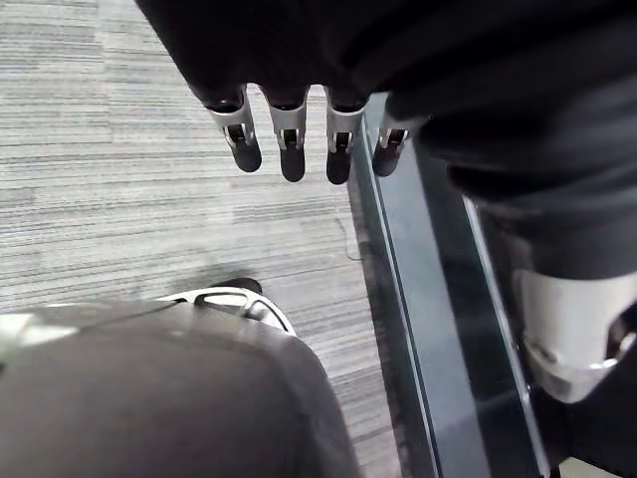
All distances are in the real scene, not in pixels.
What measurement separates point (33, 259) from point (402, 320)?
633 mm

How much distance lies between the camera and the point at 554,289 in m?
0.08

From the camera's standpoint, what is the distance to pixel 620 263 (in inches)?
2.62

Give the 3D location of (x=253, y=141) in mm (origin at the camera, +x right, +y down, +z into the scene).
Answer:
(-35, -50, 143)

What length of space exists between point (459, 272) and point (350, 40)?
1.962ft

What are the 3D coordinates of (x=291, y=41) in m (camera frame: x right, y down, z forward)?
(-0.008, -0.046, 0.068)

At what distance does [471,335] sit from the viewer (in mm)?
579

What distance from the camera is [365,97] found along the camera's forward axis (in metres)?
0.11

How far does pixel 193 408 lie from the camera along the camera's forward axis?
167 mm

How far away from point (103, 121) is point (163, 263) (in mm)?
289

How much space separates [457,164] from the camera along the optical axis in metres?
0.08

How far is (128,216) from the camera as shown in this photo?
0.55 meters

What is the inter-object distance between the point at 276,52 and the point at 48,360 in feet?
0.72

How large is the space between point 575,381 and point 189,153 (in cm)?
66.3

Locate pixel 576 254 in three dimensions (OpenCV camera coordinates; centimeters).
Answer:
(5.5, 0.1, 6.8)

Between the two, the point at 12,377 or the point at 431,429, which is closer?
the point at 12,377

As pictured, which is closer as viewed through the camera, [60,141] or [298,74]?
[298,74]

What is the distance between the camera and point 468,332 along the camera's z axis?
22.77 inches

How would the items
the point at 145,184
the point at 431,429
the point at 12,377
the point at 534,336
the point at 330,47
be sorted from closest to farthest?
the point at 330,47 → the point at 534,336 → the point at 12,377 → the point at 431,429 → the point at 145,184

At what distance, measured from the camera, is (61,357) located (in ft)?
0.61

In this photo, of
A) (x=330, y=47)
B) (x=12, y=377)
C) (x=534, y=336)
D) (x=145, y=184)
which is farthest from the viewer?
(x=145, y=184)

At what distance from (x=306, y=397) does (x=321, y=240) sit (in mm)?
479

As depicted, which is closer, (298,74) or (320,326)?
(298,74)
